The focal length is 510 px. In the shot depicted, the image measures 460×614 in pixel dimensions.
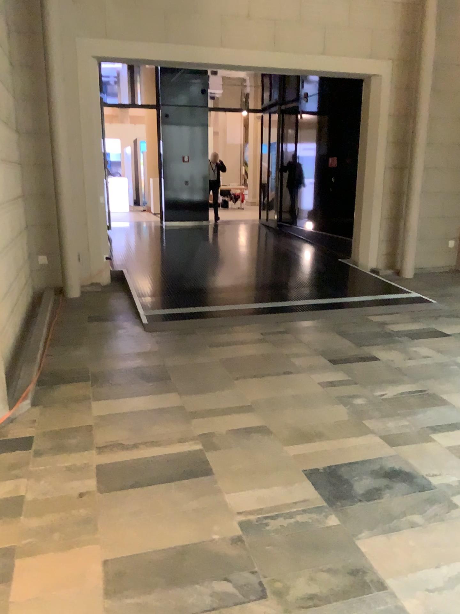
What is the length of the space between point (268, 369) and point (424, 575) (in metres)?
2.22

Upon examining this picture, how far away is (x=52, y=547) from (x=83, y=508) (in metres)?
0.26

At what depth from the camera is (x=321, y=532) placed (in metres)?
2.24

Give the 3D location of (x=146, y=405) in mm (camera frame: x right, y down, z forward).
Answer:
(-577, 681, 3469)

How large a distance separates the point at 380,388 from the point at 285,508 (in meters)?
1.63

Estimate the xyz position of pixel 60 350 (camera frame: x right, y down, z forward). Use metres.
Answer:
(-1.48, 0.39, 4.41)

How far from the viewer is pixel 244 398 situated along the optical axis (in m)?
3.59

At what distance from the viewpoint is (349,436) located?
3053 mm

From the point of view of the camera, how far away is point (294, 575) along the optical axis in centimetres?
199

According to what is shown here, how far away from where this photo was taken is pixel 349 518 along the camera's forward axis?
2.33 meters

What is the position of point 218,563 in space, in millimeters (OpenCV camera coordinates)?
(-52, 1040, 2053)

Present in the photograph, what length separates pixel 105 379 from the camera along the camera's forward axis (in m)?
3.88

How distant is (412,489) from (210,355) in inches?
88.2

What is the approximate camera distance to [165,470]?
2.71 metres

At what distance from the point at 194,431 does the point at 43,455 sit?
871 mm

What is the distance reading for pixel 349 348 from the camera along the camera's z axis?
182 inches

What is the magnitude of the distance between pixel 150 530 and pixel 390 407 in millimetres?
1881

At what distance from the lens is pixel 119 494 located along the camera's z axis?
2.50 metres
